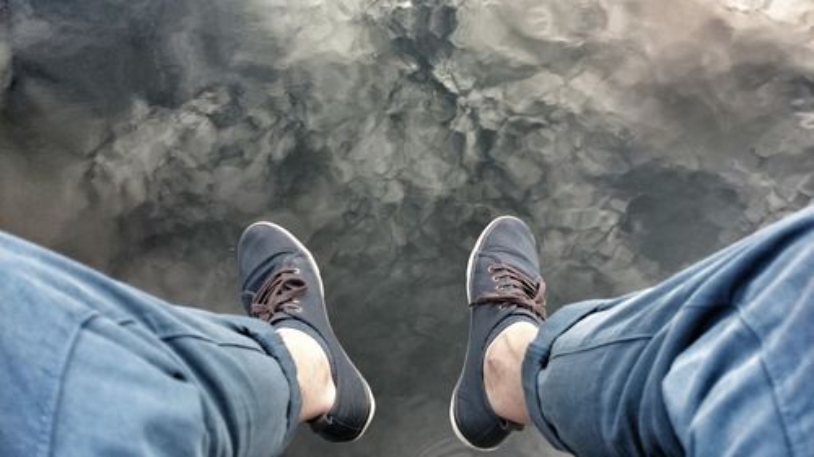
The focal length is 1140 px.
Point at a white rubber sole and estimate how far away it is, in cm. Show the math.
Pixel: (469, 300)
Edge pixels: (461, 441), (489, 223)
Apparent size = √((489 - 461)² + (441 - 223)²) = 220 px
True size ≈ 28.1 cm
Depth = focal length × true size / apparent size = 1140 × 28.1 / 220 = 145.6 cm
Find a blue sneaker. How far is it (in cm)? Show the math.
Pixel: (490, 316)
Edge pixels: (471, 446), (515, 218)
Apparent size = √((515 - 471)² + (446 - 218)²) = 232 px
True size ≈ 28.4 cm
Depth = focal length × true size / apparent size = 1140 × 28.4 / 232 = 139.6 cm
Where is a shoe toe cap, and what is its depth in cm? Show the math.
Pixel: (262, 246)
Edge pixels: (238, 262), (287, 233)
Apparent size = √((287 - 238)² + (262 - 233)²) = 57 px
True size ≈ 7.1 cm
Depth = focal length × true size / apparent size = 1140 × 7.1 / 57 = 142.0 cm
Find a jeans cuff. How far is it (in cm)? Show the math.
Pixel: (542, 361)
Edge pixels: (534, 425), (565, 306)
Apparent size = √((565 - 534)² + (425 - 306)²) = 123 px
True size ≈ 12.7 cm
Depth = focal length × true size / apparent size = 1140 × 12.7 / 123 = 117.7 cm
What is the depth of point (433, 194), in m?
1.48
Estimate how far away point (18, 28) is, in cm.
152.3
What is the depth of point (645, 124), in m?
1.51
